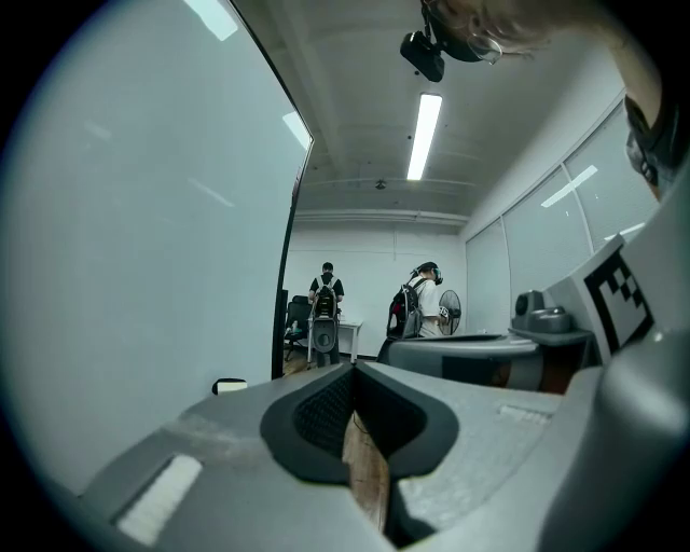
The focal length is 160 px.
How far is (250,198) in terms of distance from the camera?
1.093 feet

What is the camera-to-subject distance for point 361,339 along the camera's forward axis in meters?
2.987

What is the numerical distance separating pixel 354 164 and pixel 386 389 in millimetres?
3234

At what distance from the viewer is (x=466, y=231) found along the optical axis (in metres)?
2.655

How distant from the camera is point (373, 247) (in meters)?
3.213

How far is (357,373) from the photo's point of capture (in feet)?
0.316

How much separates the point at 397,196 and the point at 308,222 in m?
2.067

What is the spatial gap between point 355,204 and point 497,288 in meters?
2.983

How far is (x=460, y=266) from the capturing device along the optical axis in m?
2.736

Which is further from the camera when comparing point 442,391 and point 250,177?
point 250,177

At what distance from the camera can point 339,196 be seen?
3.298m

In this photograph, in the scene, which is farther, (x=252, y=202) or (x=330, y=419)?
(x=252, y=202)

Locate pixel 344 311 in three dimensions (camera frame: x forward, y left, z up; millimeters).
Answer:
(3149, 99, -562)

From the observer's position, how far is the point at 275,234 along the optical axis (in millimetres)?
419

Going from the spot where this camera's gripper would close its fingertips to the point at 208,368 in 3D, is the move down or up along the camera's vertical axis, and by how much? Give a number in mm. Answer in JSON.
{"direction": "down", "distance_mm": 122}

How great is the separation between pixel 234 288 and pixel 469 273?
3.315 metres

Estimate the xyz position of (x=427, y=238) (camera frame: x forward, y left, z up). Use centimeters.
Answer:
(298.0, -154.8, 87.2)

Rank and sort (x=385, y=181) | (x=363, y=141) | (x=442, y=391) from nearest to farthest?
(x=442, y=391), (x=363, y=141), (x=385, y=181)

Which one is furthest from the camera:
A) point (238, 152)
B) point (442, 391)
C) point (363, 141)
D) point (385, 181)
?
point (385, 181)

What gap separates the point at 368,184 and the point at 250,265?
318.0 centimetres

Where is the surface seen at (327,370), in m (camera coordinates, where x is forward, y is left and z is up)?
(0.092, 0.014, -0.054)

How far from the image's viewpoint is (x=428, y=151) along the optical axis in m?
1.702

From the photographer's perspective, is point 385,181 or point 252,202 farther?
point 385,181

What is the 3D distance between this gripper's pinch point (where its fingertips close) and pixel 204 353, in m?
0.337

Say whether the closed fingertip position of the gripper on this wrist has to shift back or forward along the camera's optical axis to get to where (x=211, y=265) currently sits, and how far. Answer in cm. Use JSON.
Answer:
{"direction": "forward", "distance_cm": 15.6}

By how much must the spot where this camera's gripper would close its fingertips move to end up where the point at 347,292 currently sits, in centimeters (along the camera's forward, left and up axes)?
(308.0, 4.3, -14.9)

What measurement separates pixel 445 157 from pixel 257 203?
9.709 ft
